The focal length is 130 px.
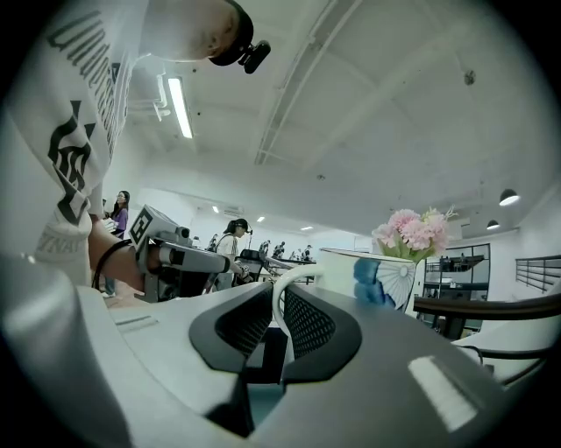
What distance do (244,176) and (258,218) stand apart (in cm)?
215.5

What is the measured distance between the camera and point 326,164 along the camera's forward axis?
308.9 centimetres

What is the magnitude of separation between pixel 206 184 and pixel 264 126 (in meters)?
1.90

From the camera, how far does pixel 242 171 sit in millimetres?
3212

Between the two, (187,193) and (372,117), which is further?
(187,193)

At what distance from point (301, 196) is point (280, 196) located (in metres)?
0.62

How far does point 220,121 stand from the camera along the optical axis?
83.26 inches

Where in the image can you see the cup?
[377,275]

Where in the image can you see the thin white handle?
[282, 302]

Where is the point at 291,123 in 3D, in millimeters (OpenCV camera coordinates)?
(203, -1845, 2204)

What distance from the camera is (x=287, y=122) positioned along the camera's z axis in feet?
7.20

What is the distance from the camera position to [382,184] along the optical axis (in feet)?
10.78

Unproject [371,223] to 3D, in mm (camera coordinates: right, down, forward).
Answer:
(3324, 133, 4323)

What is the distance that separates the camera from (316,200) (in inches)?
149.37

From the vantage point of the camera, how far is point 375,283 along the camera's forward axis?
0.07 meters

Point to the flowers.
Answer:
[412, 233]

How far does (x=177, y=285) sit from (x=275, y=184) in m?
3.42

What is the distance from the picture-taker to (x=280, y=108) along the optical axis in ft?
6.14

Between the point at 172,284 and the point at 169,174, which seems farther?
the point at 169,174

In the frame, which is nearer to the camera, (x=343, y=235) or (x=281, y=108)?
(x=281, y=108)
